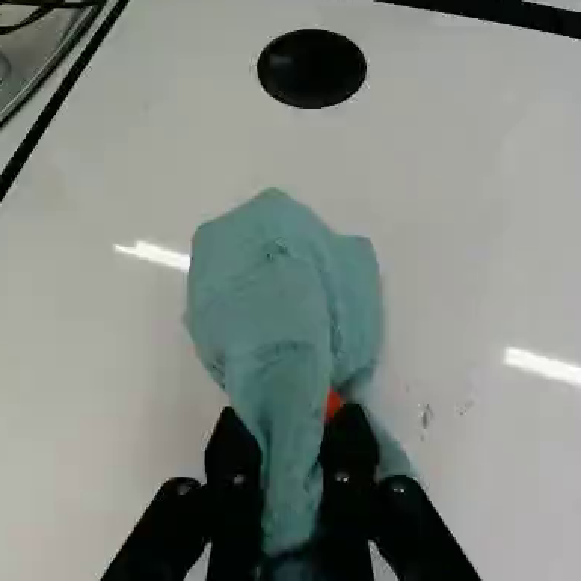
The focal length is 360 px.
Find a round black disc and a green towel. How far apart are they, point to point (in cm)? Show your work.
Round black disc: pixel (311, 68), depth ≈ 28.1 cm
Green towel: pixel (281, 281), depth ≈ 14.2 cm
Difference across the image ≈ 18.8 cm
Depth difference = 28.1 - 14.2 = 13.9 cm
Straight-line distance = √(difference across the image² + depth difference²) = √(18.8² + 13.9²) = 23.4 cm
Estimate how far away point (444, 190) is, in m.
0.244
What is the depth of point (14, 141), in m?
0.312
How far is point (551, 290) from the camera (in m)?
0.219
